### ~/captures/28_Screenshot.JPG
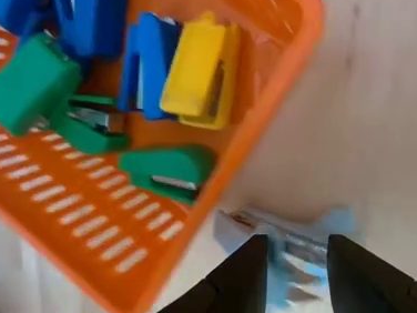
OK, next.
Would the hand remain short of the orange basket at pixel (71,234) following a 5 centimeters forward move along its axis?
no

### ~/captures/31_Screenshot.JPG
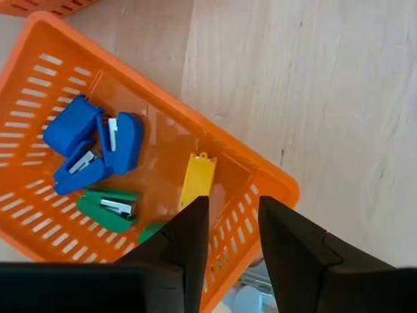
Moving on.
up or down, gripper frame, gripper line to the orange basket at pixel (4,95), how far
3.7 centimeters up.

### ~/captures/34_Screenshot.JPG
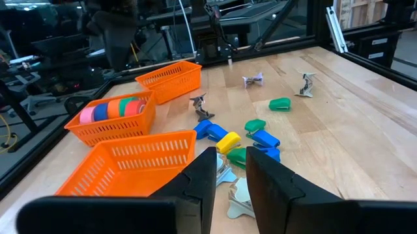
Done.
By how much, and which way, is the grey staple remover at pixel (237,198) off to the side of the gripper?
From here, 1.7 centimeters right.

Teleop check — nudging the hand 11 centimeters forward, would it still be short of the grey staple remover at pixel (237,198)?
no

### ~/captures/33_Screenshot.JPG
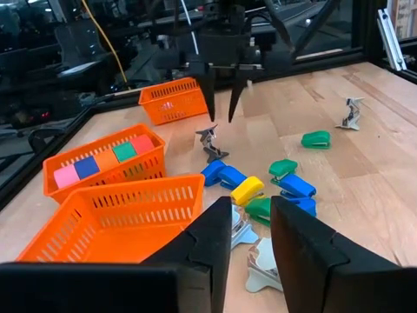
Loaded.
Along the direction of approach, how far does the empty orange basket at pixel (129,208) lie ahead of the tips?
About 18.2 centimeters.

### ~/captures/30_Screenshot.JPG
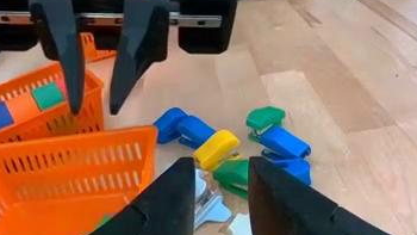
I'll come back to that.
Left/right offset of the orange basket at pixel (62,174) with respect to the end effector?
Estimate: 11.1 centimeters left.

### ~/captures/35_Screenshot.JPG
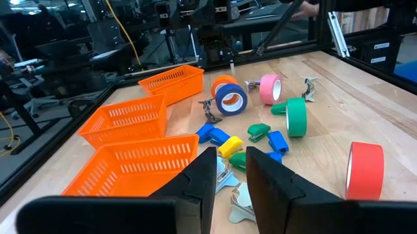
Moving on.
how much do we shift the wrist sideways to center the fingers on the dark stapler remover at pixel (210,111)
1.1 centimeters left, more or less.

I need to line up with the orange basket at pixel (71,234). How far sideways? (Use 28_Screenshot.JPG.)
Probably 8.1 centimeters left.

